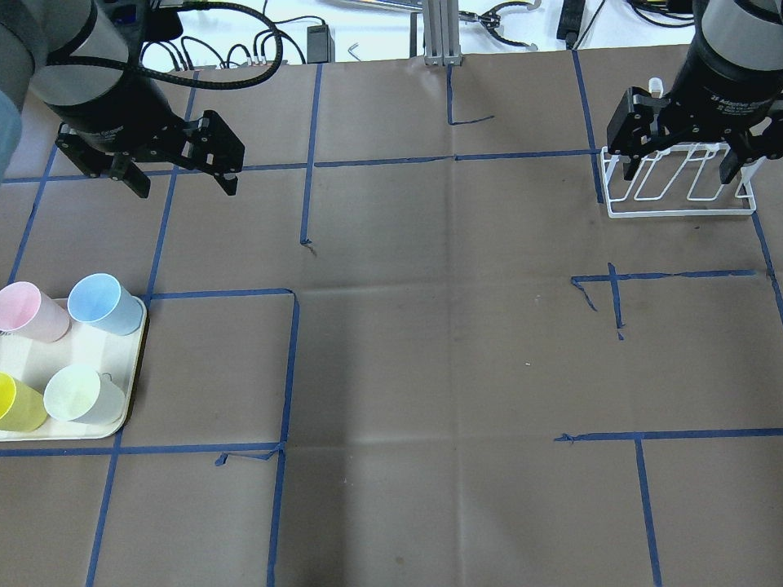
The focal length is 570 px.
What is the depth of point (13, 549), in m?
0.765
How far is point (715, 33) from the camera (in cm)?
38.3
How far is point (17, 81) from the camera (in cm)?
31.1
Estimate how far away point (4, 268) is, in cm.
94.4
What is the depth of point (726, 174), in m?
0.543
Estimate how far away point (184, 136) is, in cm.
49.2
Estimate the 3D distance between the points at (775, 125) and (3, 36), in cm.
53.6
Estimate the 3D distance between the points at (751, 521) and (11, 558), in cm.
96.8
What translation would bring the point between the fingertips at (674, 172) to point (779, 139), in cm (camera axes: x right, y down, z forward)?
5.7, -1.2, -7.7
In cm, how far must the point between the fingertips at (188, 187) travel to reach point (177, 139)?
10.1
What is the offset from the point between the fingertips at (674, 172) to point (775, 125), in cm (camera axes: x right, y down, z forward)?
4.7, -2.0, -8.7
